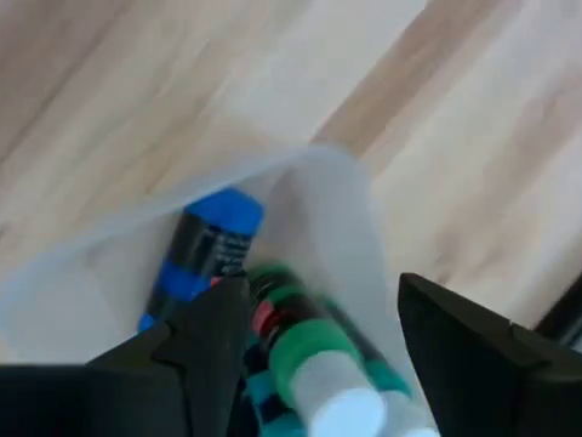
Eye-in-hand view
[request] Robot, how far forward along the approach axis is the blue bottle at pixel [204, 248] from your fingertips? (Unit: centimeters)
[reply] 6.0
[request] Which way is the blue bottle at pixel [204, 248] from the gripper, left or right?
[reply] left
